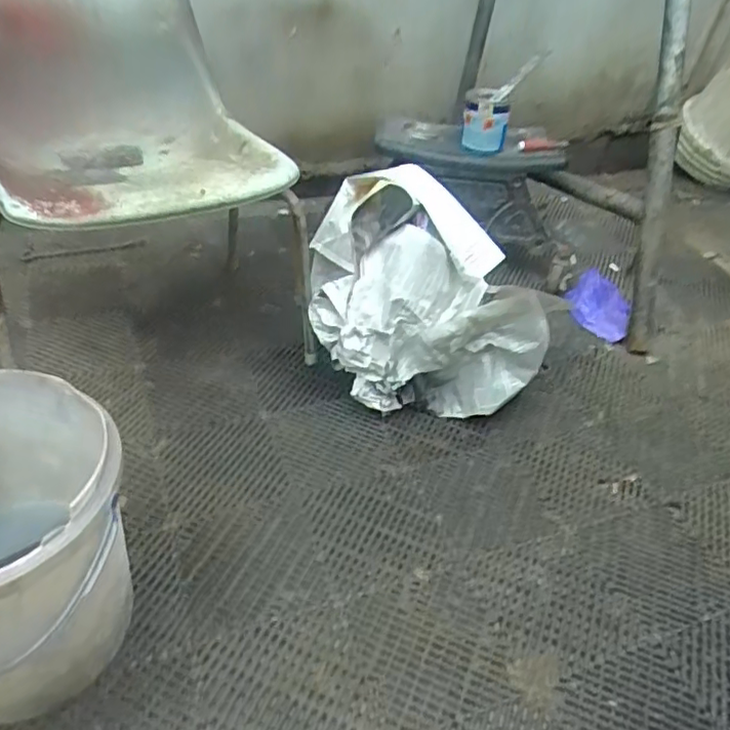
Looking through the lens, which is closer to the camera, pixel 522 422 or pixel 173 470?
pixel 173 470

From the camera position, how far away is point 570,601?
93.3cm

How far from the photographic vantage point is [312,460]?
109.6 cm

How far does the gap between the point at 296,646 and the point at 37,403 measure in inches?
17.95

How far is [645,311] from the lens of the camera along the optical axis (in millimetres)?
1356

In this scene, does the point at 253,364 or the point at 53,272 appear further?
the point at 53,272

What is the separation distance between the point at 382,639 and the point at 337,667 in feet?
0.243

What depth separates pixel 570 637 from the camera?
0.890m

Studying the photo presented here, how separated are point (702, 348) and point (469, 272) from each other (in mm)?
691

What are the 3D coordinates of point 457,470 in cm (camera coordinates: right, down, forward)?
(16.3, 18.4, 111.4)

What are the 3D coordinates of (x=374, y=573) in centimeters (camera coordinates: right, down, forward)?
(1.5, 31.2, 95.0)

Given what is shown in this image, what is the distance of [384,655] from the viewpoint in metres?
0.849

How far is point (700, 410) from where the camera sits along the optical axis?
1270 millimetres

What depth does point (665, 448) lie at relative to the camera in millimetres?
1187

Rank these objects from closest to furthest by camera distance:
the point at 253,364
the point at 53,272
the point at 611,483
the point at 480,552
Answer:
the point at 480,552, the point at 611,483, the point at 253,364, the point at 53,272

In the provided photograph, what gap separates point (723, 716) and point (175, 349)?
1.146 m

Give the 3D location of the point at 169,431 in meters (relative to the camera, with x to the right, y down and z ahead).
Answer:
(-0.342, 0.116, 1.111)

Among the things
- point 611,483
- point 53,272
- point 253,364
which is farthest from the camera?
point 53,272

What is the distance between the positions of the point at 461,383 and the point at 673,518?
41.8cm

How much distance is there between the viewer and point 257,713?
2.545 ft

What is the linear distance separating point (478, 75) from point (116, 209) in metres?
1.421

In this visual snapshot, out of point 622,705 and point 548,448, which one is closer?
point 622,705

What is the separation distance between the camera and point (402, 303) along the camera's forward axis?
1061mm
